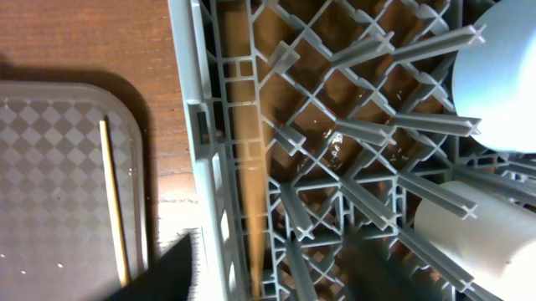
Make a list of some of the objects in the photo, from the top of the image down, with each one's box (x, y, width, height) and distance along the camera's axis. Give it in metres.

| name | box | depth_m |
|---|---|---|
| gray dish rack | [169, 0, 367, 300] | 0.177 |
| white cup | [452, 0, 84, 153] | 0.172 |
| gray tray | [0, 82, 147, 218] | 0.247 |
| wooden chopstick | [100, 120, 30, 167] | 0.250 |
| white cup | [415, 181, 121, 120] | 0.172 |

